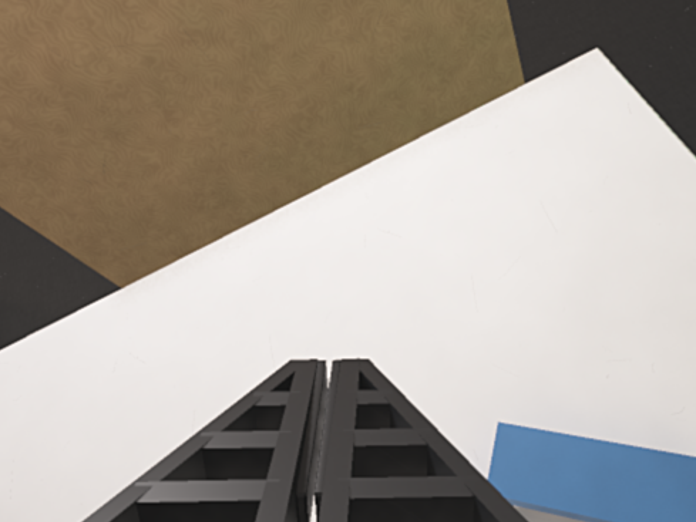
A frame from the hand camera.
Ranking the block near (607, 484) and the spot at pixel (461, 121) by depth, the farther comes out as the spot at pixel (461, 121).
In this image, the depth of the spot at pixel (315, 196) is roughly 19.8 inches.
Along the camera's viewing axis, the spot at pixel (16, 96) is 24.9 inches out.
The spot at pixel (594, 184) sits 16.3 inches from the camera.
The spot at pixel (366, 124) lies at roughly 30.7 inches from the camera.
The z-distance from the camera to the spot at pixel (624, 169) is 16.2 inches.
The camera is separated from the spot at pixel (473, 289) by 16.2 inches.
